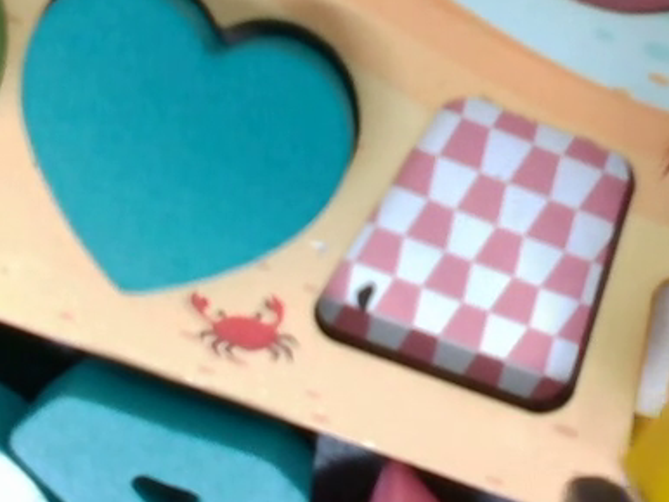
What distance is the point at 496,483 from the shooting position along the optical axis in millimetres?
137

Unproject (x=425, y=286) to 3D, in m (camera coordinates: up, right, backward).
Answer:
(-0.004, 0.011, -0.131)

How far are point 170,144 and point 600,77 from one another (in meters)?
0.048

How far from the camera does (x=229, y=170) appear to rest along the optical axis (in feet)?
0.383

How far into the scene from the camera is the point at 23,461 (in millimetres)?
134

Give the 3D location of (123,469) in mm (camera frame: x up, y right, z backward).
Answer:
(-28, -26, -133)

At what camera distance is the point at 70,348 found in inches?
5.60

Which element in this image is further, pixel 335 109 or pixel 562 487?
pixel 562 487

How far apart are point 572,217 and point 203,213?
0.146 ft

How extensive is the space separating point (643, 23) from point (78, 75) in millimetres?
62

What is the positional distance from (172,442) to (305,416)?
0.017 m

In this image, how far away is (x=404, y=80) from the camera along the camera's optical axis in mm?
118

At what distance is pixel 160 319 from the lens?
0.429 ft

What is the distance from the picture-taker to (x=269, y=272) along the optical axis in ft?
0.418

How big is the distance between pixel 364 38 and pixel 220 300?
37mm

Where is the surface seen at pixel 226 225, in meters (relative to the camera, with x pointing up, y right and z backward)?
(0.003, -0.012, -0.119)

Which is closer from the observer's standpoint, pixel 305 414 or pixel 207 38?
pixel 207 38

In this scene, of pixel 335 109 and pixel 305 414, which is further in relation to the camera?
pixel 305 414

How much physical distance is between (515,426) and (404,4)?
0.055m

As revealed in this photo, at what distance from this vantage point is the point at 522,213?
127 millimetres

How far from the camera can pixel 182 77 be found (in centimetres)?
11.3
